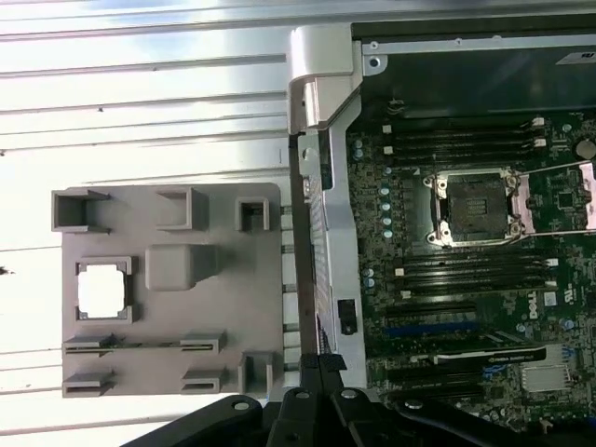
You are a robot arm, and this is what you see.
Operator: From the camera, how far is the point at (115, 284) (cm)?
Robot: 34.9 centimeters.
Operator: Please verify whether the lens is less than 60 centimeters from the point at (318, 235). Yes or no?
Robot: Yes.
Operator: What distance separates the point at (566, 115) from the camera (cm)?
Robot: 36.9 centimeters.
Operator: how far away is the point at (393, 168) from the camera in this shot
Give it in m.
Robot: 0.362 meters.
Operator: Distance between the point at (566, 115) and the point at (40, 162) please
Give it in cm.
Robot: 53.7 centimeters.
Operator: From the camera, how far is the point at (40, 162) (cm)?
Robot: 37.3 centimeters.
